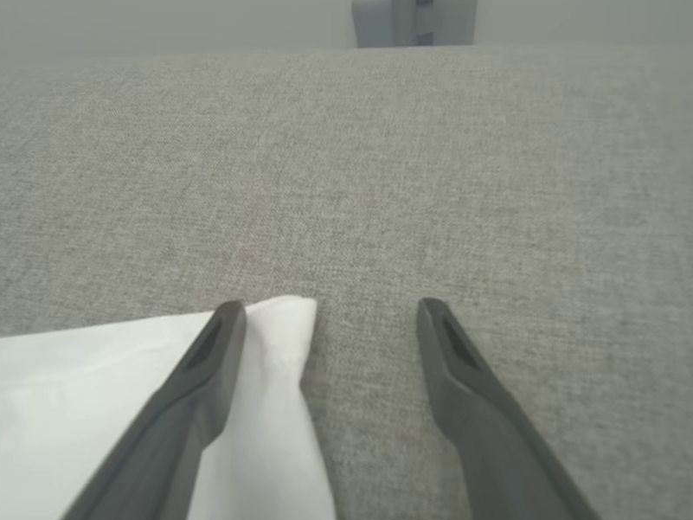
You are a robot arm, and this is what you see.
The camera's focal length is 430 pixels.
In this image, the depth of point (146, 112) is roughly 17.3 centimeters.
A string stretched from point (425, 219) to point (515, 65) would measure 8.2 centimeters.
The depth of point (240, 484) is 9.0 centimeters.
The estimated depth of point (667, 311) from the camera is 9.5 centimeters.
Comparing point (515, 65) and point (425, 219), the more distant object is point (515, 65).
